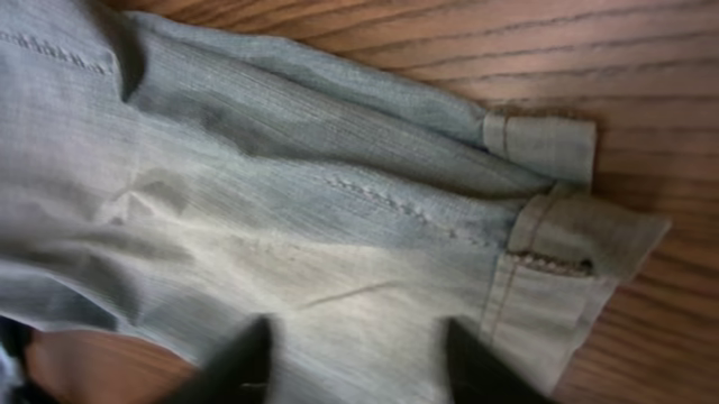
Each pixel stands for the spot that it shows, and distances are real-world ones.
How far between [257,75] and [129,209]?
148 mm

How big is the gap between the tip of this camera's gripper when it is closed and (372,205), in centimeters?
7.9

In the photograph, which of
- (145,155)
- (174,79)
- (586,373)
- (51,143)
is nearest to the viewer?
(586,373)

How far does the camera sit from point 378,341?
0.19 metres

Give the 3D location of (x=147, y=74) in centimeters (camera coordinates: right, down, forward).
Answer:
(-12.4, -7.5, 21.5)

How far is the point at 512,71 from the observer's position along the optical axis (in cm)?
14.2

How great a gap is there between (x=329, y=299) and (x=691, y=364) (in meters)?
0.15

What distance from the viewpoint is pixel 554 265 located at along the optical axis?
0.14 m

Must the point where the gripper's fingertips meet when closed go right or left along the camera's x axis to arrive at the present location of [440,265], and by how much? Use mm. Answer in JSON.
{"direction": "right", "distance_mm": 38}

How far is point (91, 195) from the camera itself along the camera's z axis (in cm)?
27.1

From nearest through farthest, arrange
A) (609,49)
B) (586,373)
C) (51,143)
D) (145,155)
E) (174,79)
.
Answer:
(609,49) < (586,373) < (174,79) < (145,155) < (51,143)

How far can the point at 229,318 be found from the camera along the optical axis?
0.25 m

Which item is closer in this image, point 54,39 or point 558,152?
point 558,152

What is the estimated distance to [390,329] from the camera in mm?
188

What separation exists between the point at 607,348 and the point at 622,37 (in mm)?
120

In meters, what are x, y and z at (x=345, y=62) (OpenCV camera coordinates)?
(-0.005, -0.065, 0.171)

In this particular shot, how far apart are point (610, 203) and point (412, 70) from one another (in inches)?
3.74

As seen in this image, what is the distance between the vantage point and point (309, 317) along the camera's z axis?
20.8 cm

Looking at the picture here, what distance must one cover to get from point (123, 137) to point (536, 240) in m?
0.25

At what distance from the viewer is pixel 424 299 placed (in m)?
0.17

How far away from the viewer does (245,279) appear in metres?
0.22

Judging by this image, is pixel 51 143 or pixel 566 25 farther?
pixel 51 143

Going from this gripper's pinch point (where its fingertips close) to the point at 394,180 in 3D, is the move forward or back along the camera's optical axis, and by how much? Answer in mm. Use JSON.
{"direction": "forward", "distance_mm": 63}

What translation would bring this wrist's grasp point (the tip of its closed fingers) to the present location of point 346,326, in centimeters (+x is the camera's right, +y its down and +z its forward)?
(-0.5, 3.4, 10.4)

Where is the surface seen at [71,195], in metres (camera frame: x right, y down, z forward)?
(-0.222, -0.003, 0.281)

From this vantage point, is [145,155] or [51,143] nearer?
[145,155]

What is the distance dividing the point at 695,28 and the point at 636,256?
0.253 ft
